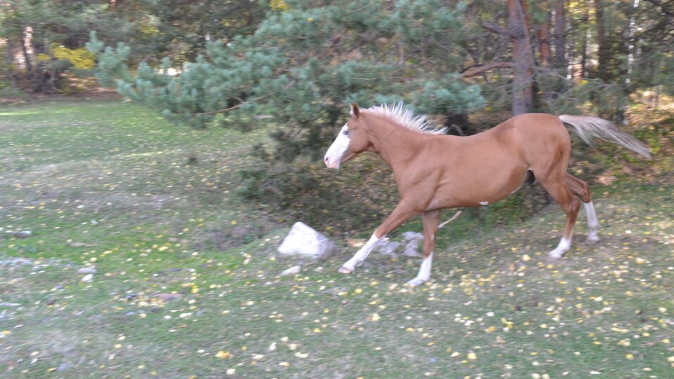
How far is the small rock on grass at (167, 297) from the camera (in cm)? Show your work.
Edges: (153, 296), (181, 296)
Real size ≈ 28.5 cm
Apparent size = 181 - 153 = 28 px
Focal length ≈ 620 px
Depth = focal length × real size / apparent size = 620 × 28.5 / 28 = 631.1 cm
